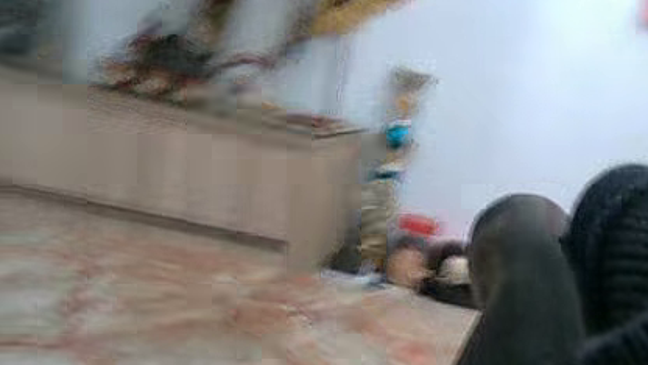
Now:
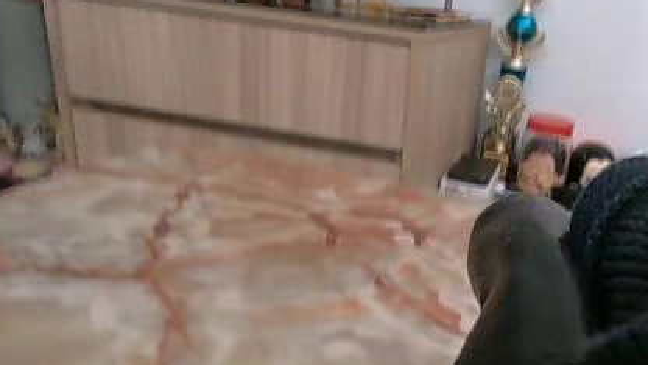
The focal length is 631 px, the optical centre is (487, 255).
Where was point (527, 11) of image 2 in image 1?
[403, 123]
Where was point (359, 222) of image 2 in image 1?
[257, 303]
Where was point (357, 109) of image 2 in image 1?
[247, 202]
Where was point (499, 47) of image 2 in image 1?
[377, 153]
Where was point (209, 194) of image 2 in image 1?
[112, 274]
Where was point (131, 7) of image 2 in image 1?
[23, 91]
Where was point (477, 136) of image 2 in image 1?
[352, 232]
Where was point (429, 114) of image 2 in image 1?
[313, 210]
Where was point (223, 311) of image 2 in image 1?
out of view
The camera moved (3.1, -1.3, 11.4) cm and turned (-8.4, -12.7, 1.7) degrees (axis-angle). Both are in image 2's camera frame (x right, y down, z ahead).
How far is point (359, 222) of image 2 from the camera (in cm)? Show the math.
Same point in image 1: (257, 303)
Lens distortion: small
With the camera's turn undone = (257, 303) rotated by (8.4, 12.7, -1.7) degrees = (406, 214)
Shift in x = 406 - 359 = 47 px
Pixels from centre = 406 - 487 = -81 px
Depth = (focal length * move right - pixels from centre * move ahead) / shift = (631 * 3.1 - (-81) * 11.4) / 47 = (1956.1 - (-923.4)) / 47 = 2879.5 / 47 = 61.3 cm
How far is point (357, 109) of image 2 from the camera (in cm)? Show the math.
Same point in image 1: (247, 202)
Lens distortion: small
With the camera's turn undone = (247, 202) rotated by (8.4, 12.7, -1.7) degrees = (391, 117)
Shift in x = 391 - 357 = 34 px
Pixels from centre = 391 - 487 = -96 px
Depth = (focal length * move right - pixels from centre * move ahead) / shift = (631 * 3.1 - (-96) * 11.4) / 34 = (1956.1 - (-1094.4)) / 34 = 3050.5 / 34 = 89.7 cm
